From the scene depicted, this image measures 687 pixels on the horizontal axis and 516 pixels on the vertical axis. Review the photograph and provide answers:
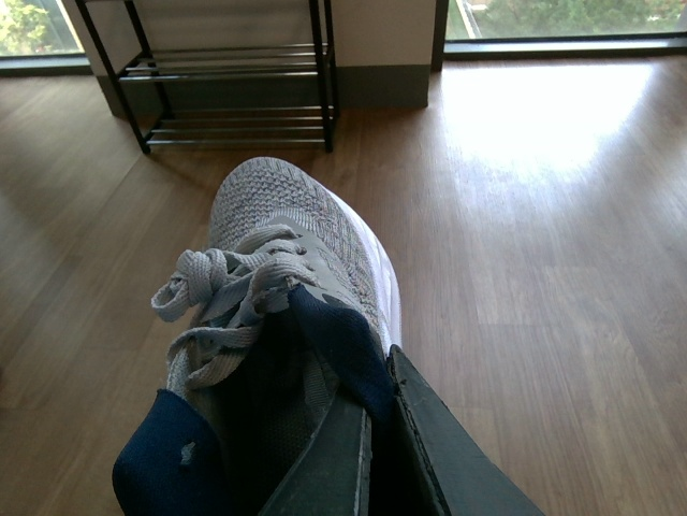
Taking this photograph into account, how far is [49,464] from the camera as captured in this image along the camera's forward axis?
0.576 m

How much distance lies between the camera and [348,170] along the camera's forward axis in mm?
1027

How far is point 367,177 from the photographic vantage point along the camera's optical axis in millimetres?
1000

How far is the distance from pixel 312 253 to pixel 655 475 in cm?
60.1

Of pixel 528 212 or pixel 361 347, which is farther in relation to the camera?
pixel 528 212

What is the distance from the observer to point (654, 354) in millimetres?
644

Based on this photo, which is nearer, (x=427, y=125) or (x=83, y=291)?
(x=83, y=291)

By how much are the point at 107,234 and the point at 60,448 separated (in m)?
0.466

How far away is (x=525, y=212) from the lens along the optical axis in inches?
34.68

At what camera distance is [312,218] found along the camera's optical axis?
6.58 inches

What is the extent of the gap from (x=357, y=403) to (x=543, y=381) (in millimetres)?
636

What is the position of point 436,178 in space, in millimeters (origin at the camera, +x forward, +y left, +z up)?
(990, -215, 194)

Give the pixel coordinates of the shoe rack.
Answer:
(231, 87)

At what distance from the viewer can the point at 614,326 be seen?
0.682 metres

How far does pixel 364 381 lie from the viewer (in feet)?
0.262

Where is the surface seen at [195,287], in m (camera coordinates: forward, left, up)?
(0.121, 0.042, -0.007)

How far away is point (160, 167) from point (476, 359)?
2.999 feet

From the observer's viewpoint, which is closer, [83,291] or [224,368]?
[224,368]
